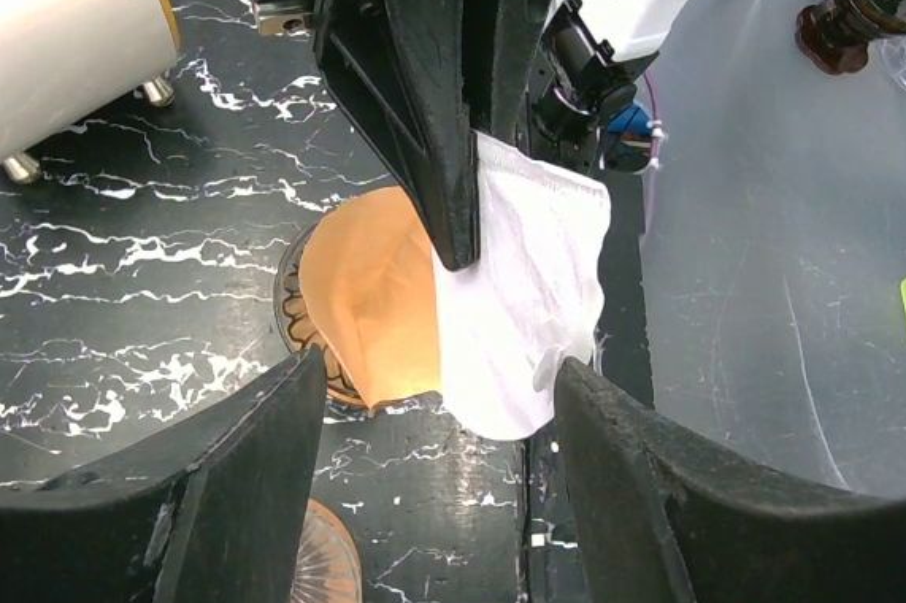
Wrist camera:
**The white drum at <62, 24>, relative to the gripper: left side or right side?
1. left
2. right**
1

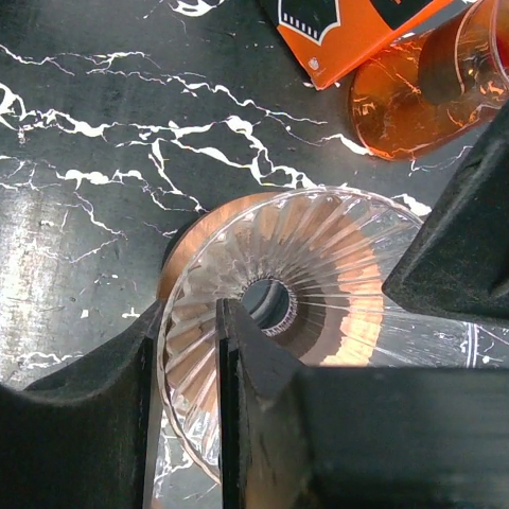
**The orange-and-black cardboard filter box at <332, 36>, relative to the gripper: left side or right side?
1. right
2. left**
1

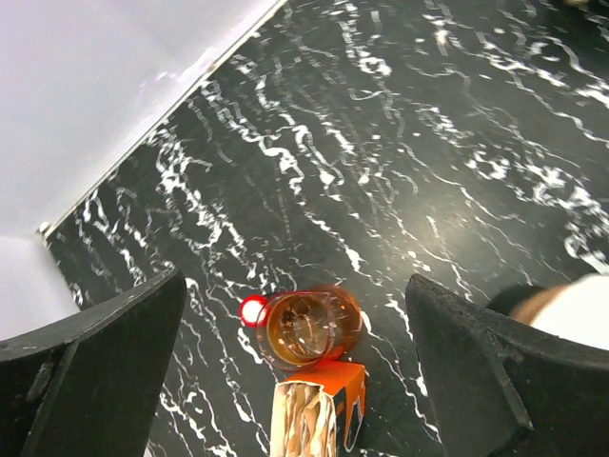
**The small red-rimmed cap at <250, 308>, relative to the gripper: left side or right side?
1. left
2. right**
1

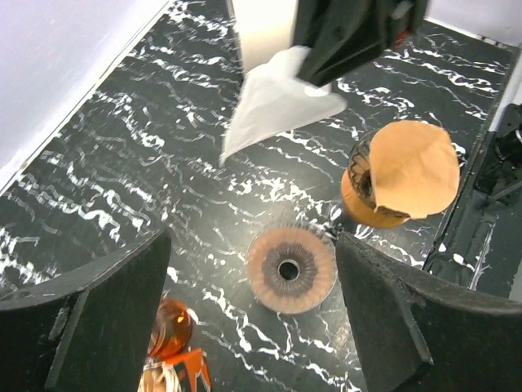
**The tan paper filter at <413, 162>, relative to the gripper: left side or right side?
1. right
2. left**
1

